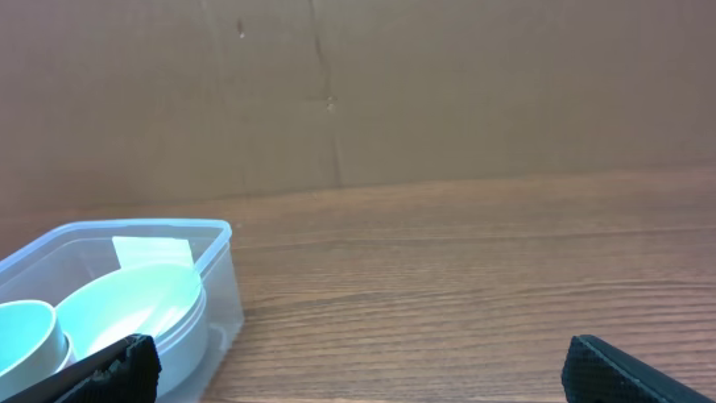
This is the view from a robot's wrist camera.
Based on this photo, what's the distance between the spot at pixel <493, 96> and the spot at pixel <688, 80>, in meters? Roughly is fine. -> Roughly 0.24 meters
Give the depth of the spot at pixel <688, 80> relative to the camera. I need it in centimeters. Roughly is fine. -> Roughly 53 centimeters
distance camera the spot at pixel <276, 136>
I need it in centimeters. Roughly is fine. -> Roughly 61 centimeters
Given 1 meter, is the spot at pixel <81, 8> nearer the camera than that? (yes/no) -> Yes
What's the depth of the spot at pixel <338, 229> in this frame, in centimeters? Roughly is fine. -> Roughly 53 centimeters
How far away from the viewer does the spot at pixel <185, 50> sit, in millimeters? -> Roughly 573 millimeters
